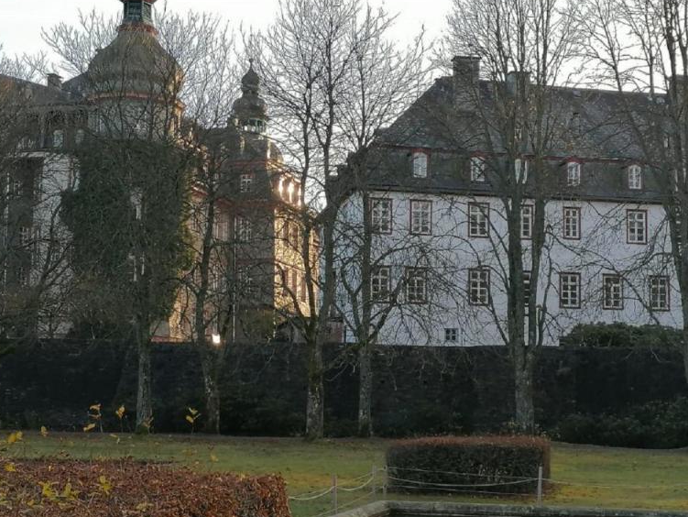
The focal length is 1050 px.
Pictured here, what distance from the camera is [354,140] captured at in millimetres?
29594

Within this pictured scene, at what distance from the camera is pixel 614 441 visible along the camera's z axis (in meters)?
30.4

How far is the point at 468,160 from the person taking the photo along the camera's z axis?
3073 cm

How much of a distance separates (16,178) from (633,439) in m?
20.2

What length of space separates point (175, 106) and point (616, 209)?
13714mm

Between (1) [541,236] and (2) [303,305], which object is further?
(2) [303,305]

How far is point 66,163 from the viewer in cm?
3885

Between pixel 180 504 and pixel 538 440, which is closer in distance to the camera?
pixel 180 504

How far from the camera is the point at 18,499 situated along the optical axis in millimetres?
4802

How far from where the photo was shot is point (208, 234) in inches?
1184

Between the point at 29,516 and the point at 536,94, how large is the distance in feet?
89.7

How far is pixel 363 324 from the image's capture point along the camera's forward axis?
2926 centimetres

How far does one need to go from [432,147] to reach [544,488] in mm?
21839

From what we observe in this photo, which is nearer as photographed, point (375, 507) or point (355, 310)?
point (375, 507)

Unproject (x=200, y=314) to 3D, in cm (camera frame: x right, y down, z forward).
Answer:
(-403, 158, 2939)

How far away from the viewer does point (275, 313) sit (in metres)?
31.2

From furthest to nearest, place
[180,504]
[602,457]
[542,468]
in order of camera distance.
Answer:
[602,457] → [542,468] → [180,504]

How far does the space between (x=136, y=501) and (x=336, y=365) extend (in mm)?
26809

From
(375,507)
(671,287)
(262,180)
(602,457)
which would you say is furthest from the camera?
(671,287)

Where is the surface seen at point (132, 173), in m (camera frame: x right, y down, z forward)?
(-6.08, -2.43, 30.32)

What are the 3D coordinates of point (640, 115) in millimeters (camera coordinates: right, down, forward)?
(9259, -4439, 32704)

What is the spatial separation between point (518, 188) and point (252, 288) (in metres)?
7.99

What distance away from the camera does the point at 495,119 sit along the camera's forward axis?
101ft
